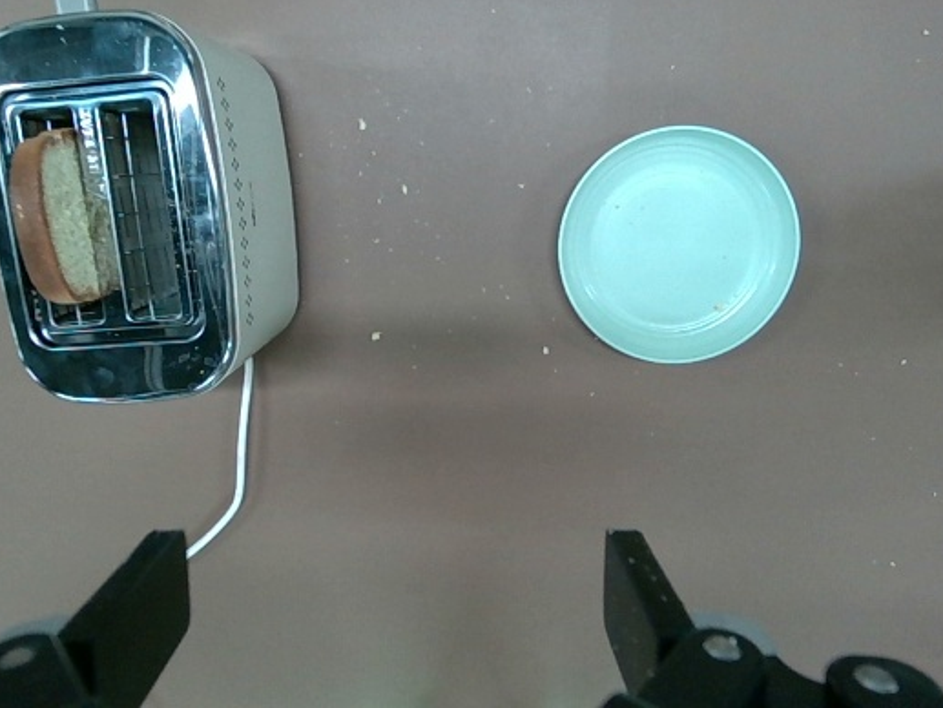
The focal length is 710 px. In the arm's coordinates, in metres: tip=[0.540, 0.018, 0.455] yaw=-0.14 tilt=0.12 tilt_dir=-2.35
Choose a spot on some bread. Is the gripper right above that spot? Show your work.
Bread: at (62, 225)
Spot straight below the gripper: (470, 250)
Offset right in the picture ≈ -0.232 m
Offset up in the picture ≈ 0.050 m
Picture right, in the arm's axes = (cos(yaw), sin(yaw)) = (cos(-0.14), sin(-0.14)) = (0.990, -0.140)
Picture up, in the arm's axes = (-sin(yaw), cos(yaw)) = (0.140, 0.990)
Move = offset right × picture right + offset up × picture up = -0.232 × (0.990, -0.140) + 0.050 × (0.140, 0.990) = (-0.223, 0.082) m
Goal = tip + move = (0.540, 0.018) + (-0.223, 0.082) = (0.317, 0.100) m
Distance to move = √((-0.223)² + 0.082²) = 0.238 m
Lined up (within 0.02 m)? 0.238 ≥ 0.02, so no
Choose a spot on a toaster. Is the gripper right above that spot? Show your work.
Toaster: at (172, 114)
Spot straight below the gripper: (470, 250)
Offset right in the picture ≈ -0.174 m
Offset up in the picture ≈ 0.114 m
Picture right, in the arm's axes = (cos(yaw), sin(yaw)) = (cos(-0.14), sin(-0.14)) = (0.990, -0.140)
Picture up, in the arm's axes = (-sin(yaw), cos(yaw)) = (0.140, 0.990)
Move = offset right × picture right + offset up × picture up = -0.174 × (0.990, -0.140) + 0.114 × (0.140, 0.990) = (-0.156, 0.137) m
Goal = tip + move = (0.540, 0.018) + (-0.156, 0.137) = (0.384, 0.155) m
Distance to move = √((-0.156)² + 0.137²) = 0.208 m
Lined up (within 0.02 m)? 0.208 ≥ 0.02, so no
